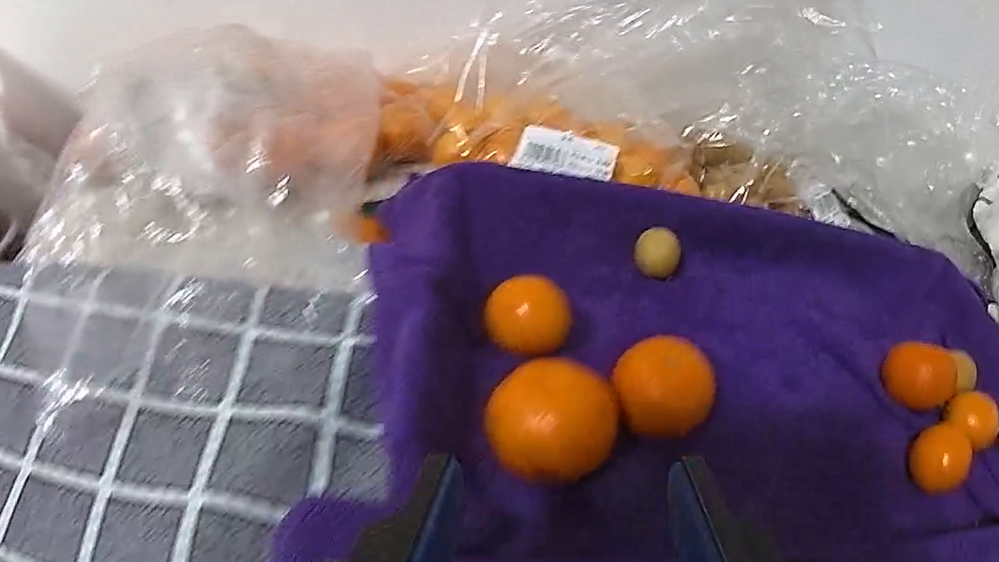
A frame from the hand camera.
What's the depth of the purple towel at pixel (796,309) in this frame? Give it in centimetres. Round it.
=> 30 centimetres, roughly.
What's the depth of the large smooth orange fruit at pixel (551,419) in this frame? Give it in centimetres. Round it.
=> 18 centimetres, roughly.
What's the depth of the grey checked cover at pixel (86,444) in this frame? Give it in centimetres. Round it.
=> 16 centimetres, roughly.
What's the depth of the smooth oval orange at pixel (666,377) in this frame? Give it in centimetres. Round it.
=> 21 centimetres, roughly.
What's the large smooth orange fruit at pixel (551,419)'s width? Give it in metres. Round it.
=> That'd be about 0.04 metres.
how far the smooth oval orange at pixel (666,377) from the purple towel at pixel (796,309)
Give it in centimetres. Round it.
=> My estimate is 13 centimetres.
